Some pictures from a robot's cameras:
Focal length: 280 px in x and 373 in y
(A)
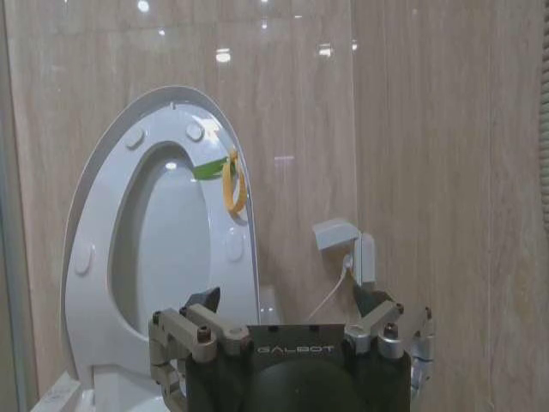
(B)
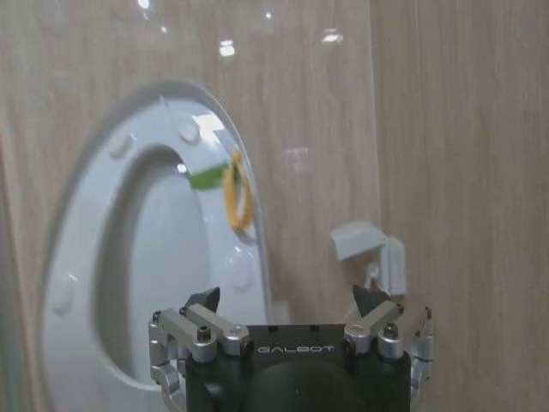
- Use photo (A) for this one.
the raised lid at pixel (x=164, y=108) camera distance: 59.6cm
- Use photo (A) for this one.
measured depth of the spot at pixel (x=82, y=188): 54.9cm
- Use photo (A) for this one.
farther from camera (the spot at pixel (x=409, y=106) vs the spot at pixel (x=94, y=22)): The spot at pixel (x=94, y=22)
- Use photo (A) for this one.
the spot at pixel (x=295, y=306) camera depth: 86.5cm
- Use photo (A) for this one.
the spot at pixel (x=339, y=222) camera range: 75.6cm
